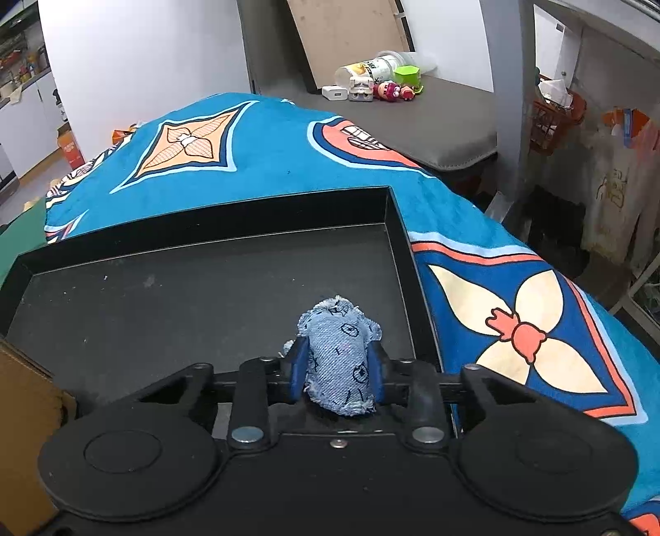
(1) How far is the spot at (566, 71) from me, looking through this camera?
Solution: 35.9cm
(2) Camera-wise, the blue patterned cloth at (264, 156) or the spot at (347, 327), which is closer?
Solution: the spot at (347, 327)
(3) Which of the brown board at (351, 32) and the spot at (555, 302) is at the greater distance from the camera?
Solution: the brown board at (351, 32)
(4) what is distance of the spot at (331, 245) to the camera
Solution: 21.2cm
